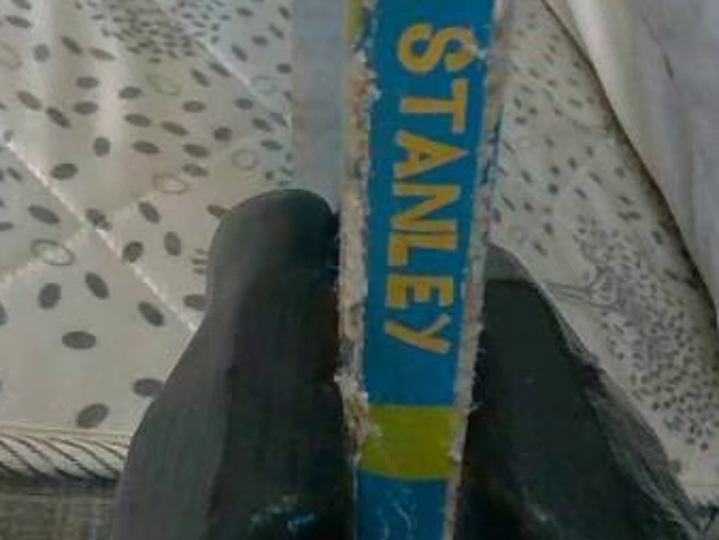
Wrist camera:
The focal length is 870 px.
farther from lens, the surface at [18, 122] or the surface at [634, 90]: surface at [634, 90]
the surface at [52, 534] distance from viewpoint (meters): 0.212
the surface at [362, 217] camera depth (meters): 0.060
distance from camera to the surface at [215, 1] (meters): 0.349
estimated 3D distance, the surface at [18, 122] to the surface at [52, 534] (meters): 0.123
